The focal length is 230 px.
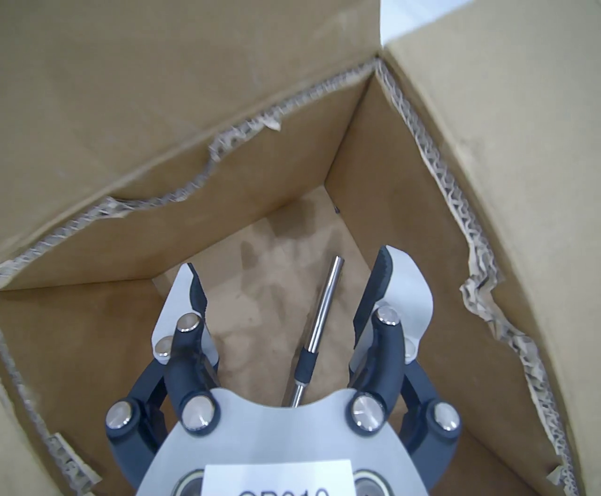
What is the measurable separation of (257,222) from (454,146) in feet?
0.635

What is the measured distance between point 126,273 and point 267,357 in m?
0.160

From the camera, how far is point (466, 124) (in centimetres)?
9.4

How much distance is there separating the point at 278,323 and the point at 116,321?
14.5cm

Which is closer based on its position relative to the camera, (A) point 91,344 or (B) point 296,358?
(A) point 91,344

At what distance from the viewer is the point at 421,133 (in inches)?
4.02

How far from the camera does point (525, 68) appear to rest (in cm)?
9.2

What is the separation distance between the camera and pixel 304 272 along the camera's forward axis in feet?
0.822

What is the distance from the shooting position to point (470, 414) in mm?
188

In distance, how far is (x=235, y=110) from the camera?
0.328 ft

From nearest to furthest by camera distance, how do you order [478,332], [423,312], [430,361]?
[423,312] < [478,332] < [430,361]

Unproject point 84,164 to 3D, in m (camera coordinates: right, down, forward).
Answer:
(-0.084, -0.034, 0.087)

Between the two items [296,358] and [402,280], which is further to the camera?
[296,358]

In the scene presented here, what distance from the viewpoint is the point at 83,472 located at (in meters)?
0.107

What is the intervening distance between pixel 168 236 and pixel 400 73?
17.4 centimetres

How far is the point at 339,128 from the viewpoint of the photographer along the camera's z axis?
0.148m

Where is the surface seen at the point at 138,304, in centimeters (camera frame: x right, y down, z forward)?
(-14.6, 5.2, 21.3)

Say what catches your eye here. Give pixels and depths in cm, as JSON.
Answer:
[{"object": "rod", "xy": [324, 306], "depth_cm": 23.4}]
